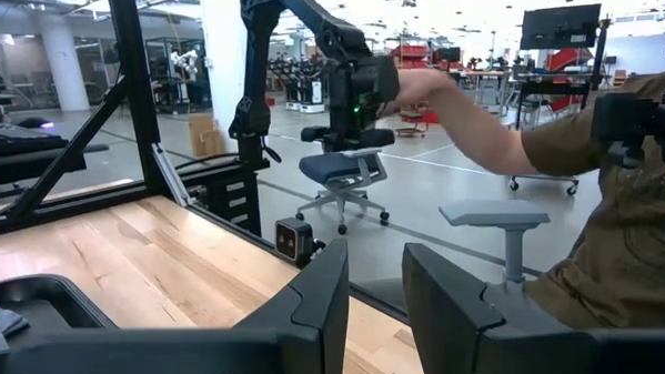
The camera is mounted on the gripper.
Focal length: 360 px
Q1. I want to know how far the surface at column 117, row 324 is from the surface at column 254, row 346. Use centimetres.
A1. roughly 41.3 centimetres

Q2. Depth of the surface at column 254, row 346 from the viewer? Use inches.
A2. roughly 1.4 inches

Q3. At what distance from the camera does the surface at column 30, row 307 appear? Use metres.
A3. roughly 0.390 metres

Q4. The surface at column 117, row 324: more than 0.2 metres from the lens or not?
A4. yes

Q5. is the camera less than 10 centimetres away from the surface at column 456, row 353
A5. yes

